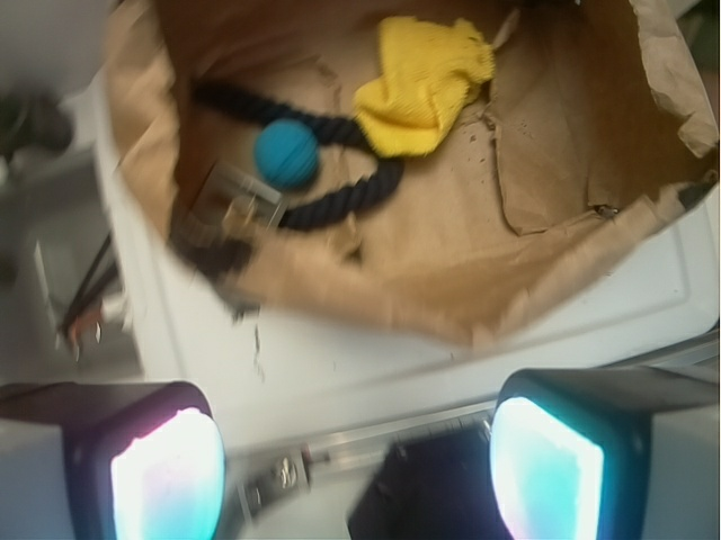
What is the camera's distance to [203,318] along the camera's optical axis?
0.854ft

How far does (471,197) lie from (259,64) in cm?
18.5

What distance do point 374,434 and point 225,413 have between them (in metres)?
0.102

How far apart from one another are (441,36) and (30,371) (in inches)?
16.80

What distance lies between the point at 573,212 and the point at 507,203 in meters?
0.042

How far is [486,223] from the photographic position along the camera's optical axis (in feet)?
0.786

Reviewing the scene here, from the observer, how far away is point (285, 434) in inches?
9.62

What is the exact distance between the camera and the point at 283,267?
0.126 metres

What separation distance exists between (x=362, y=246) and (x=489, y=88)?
0.141 meters

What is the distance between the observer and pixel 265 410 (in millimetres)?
248

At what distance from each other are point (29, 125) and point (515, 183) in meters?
0.389

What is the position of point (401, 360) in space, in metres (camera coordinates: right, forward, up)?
(0.038, 0.238, -0.055)

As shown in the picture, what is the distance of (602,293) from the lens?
223mm

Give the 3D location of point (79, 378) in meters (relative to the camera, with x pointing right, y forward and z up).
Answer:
(-0.220, 0.296, -0.087)

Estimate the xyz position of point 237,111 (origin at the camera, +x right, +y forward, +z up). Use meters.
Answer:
(-0.075, 0.259, 0.115)

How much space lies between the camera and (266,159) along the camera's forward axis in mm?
232

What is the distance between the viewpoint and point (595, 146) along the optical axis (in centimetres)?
22.4

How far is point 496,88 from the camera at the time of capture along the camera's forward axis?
0.809 ft
